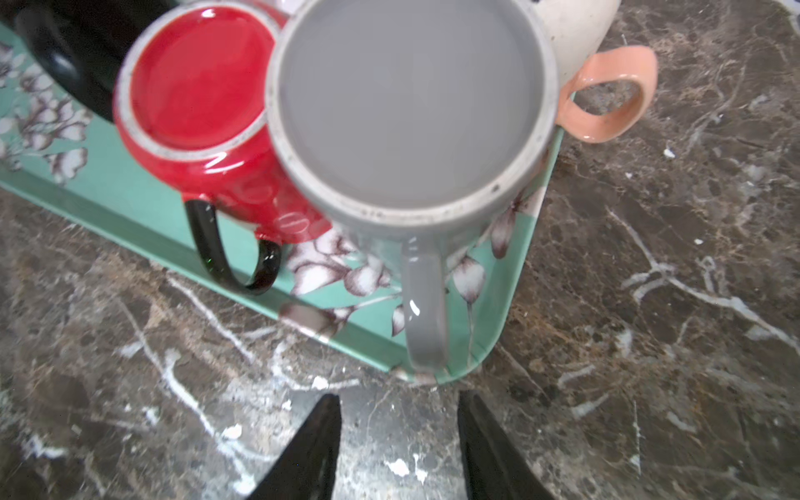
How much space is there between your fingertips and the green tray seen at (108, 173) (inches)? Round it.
It's 10 in.
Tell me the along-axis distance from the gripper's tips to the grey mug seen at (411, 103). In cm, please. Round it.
About 2 cm, forward only.
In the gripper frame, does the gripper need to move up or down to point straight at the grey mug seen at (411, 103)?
It's up.
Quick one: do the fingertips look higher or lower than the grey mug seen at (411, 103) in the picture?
The fingertips are lower in the picture.
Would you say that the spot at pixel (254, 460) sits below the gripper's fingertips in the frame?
Yes.
